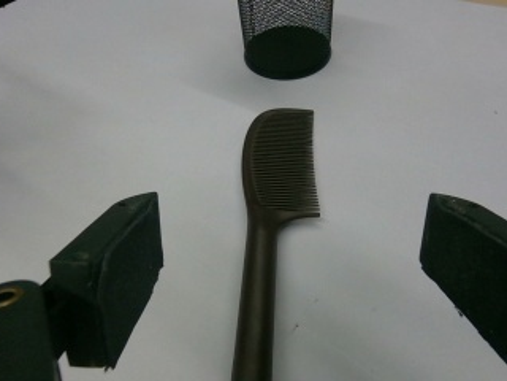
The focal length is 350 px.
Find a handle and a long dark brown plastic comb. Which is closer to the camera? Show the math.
Handle: pixel (252, 354), depth ≈ 16.4 cm
Long dark brown plastic comb: pixel (279, 173), depth ≈ 23.8 cm
Compare the depths: 16.4 < 23.8
Closer to the camera: handle
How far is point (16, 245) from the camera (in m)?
0.227
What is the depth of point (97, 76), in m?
0.336
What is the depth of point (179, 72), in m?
0.328
